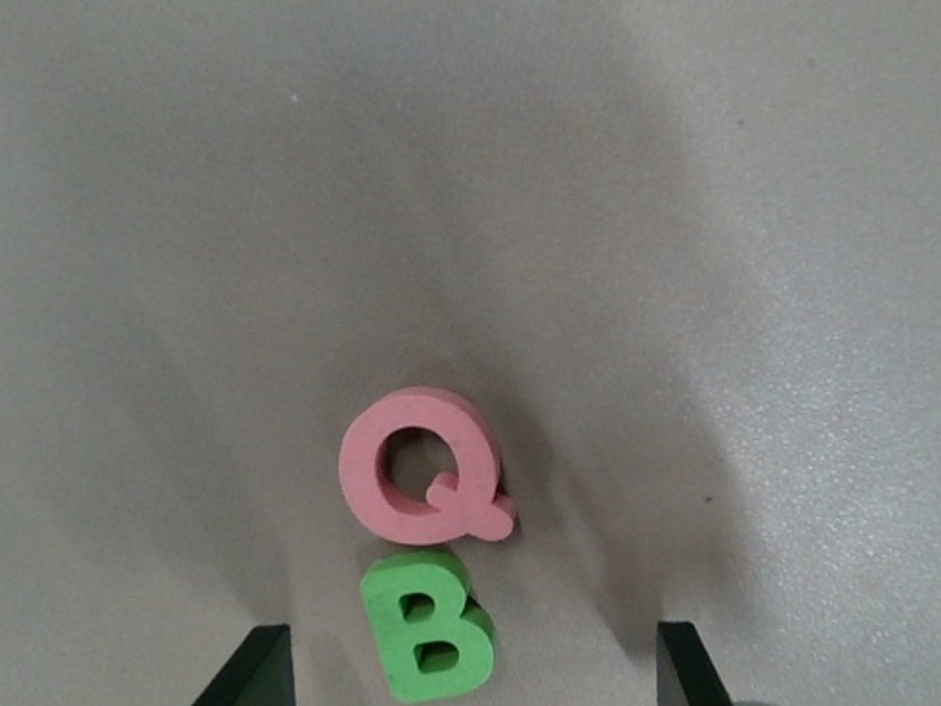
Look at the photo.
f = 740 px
the small green letter z-depth (cm) = 16
